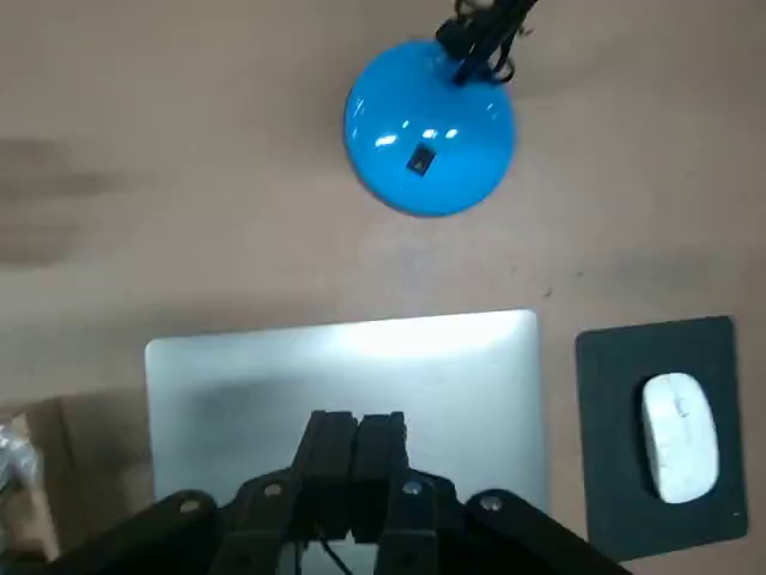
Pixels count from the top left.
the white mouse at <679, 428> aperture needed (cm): 6.0
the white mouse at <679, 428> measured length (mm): 111
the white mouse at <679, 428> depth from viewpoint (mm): 390
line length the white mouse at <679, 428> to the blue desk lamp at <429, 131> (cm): 32.5
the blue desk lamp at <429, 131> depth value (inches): 14.3
